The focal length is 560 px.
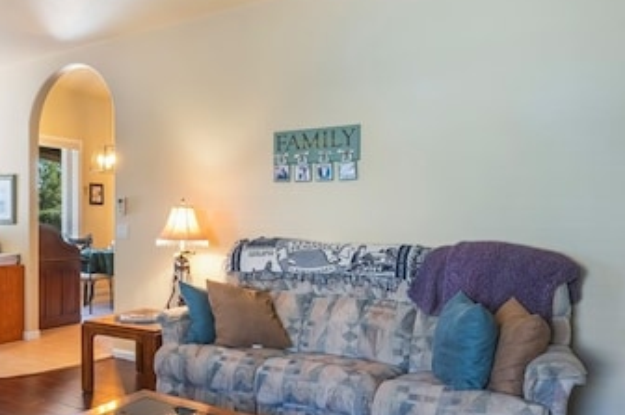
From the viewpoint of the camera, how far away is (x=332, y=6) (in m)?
3.86

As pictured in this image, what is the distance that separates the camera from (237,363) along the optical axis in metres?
2.94

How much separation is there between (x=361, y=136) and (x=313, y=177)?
0.41 metres

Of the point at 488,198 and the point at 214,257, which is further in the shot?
the point at 214,257

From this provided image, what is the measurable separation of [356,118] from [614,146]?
1.38 meters

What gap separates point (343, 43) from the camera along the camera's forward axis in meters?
3.82

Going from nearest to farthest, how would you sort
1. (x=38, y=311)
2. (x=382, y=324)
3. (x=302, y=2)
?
(x=382, y=324) < (x=302, y=2) < (x=38, y=311)

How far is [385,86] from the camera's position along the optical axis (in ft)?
12.1

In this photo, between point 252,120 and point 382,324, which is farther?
point 252,120

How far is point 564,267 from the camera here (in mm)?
3088

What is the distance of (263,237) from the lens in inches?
155

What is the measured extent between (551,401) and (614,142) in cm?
146

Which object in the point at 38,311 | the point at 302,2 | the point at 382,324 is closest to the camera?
the point at 382,324

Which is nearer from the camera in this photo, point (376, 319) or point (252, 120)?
point (376, 319)

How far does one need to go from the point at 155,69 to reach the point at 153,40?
24 centimetres

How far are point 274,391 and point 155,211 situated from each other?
2167 mm

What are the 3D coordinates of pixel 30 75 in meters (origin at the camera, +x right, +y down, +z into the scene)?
(-2.70, -1.27, 5.09)

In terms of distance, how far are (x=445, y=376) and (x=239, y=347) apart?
1154 millimetres

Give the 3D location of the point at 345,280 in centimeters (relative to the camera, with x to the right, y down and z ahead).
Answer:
(18, 44, 347)

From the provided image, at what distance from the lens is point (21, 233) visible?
512 cm

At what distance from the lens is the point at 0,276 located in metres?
4.84

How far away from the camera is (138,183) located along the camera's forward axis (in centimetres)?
452

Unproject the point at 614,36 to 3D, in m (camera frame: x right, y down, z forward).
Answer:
(1.48, -0.85, 3.24)
